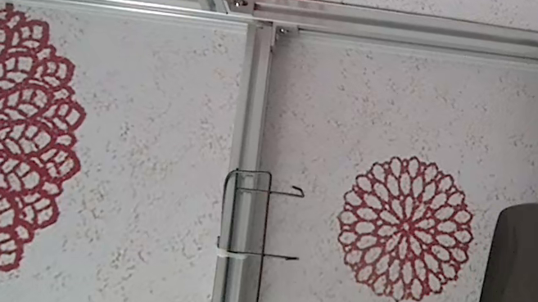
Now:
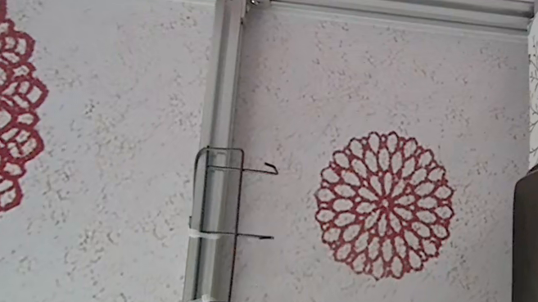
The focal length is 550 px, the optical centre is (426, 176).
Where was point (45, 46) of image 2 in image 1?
[84, 70]
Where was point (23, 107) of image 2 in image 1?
[62, 129]
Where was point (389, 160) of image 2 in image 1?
[410, 184]
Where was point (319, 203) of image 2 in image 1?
[342, 225]
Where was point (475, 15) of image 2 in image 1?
[495, 45]
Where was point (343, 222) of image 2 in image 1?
[365, 244]
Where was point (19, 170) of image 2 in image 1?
[56, 189]
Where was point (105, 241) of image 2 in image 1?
[136, 259]
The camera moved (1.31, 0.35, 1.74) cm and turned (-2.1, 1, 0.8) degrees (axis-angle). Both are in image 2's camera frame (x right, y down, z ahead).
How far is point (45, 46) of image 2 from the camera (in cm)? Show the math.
Same point in image 1: (84, 70)
Lens distortion: small, but non-square pixels can throw off triangulation
Depth by eye ≈ 62.6 cm
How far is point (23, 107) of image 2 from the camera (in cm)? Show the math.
Same point in image 1: (62, 129)
Lens distortion: small
Without the rotation = (62, 129) rotated by (2.1, -1, -0.8) degrees = (46, 113)
Parallax in x = 46 − 23 = 23 px
Pixels from centre = 46 − 426 = -380 px
Depth = (focal length × move right − pixels from centre × move ahead) ÷ parallax = (550 × 1.31 − (-380) × 1.74) ÷ 23 = (720.5 − (-661.2)) ÷ 23 = 1381.7 ÷ 23 = 60.1 cm
